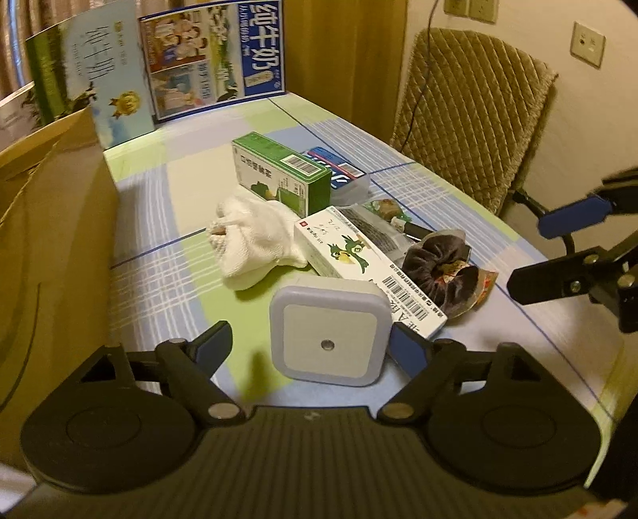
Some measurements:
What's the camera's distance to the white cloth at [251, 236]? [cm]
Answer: 20.8 cm
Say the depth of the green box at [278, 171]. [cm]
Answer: 26.0 cm
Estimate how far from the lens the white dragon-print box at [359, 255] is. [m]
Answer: 0.207 m
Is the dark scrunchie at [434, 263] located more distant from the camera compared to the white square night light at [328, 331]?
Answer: yes
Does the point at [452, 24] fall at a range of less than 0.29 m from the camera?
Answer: no
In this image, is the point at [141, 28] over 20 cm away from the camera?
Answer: yes
